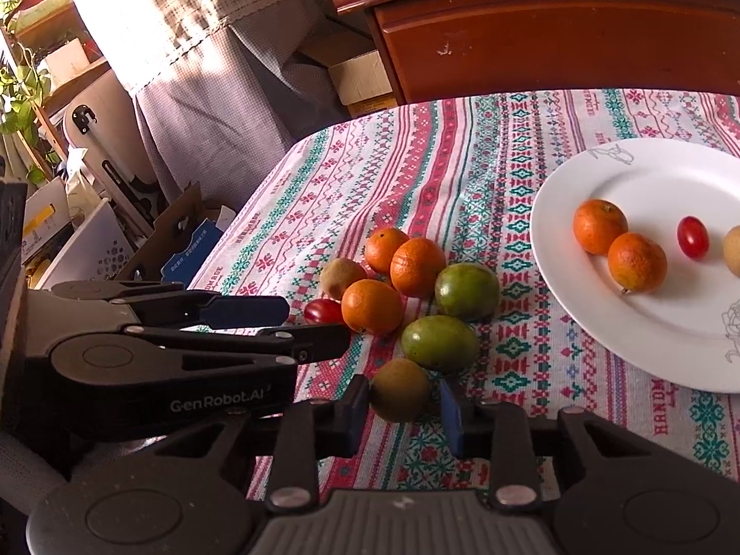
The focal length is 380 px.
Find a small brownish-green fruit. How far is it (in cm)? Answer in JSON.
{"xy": [400, 395], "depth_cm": 14.0}
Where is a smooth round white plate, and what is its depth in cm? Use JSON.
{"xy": [680, 339], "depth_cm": 14.0}
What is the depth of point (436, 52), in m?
0.333
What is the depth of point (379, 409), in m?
0.145
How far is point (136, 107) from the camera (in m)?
0.487
